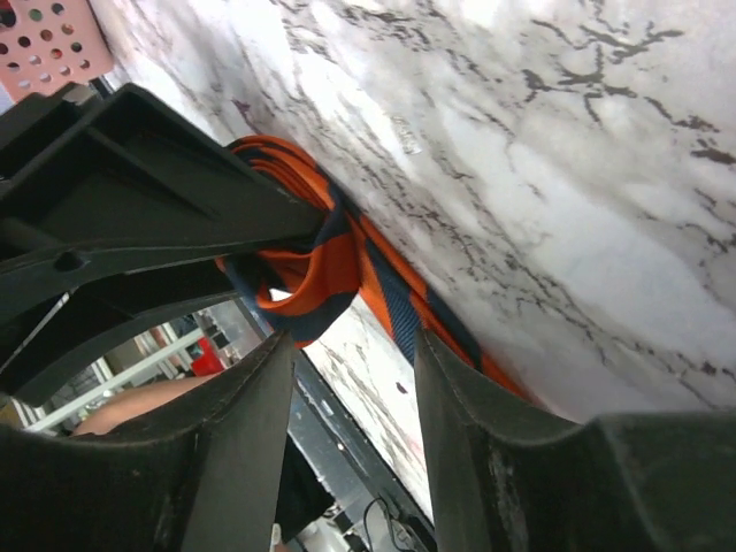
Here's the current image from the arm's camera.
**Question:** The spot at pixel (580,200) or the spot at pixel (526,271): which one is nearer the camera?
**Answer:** the spot at pixel (580,200)

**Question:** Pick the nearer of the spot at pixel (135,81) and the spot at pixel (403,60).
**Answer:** the spot at pixel (403,60)

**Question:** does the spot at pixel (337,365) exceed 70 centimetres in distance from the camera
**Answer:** nope

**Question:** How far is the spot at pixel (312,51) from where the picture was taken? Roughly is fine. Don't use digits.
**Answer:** thirteen centimetres

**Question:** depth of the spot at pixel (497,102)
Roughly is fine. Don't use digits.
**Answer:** nine centimetres

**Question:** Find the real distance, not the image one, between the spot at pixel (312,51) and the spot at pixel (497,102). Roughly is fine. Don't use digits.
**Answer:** seven centimetres

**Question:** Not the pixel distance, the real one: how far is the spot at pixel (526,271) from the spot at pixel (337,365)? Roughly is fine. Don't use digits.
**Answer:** twenty-two centimetres

